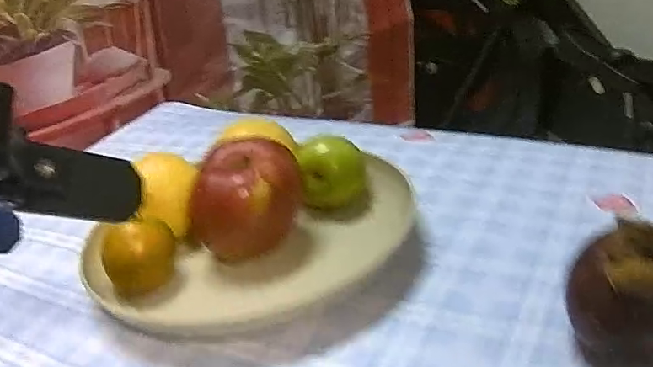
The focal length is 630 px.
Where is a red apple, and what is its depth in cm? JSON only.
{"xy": [247, 192], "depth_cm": 31.2}
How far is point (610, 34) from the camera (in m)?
1.254
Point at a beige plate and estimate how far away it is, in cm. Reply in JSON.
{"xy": [340, 249], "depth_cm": 34.7}
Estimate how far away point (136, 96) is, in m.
0.899
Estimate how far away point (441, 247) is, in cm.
34.9
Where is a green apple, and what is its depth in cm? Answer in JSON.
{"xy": [331, 162], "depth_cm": 36.1}
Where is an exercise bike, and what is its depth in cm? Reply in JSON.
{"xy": [509, 55], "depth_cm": 114.8}
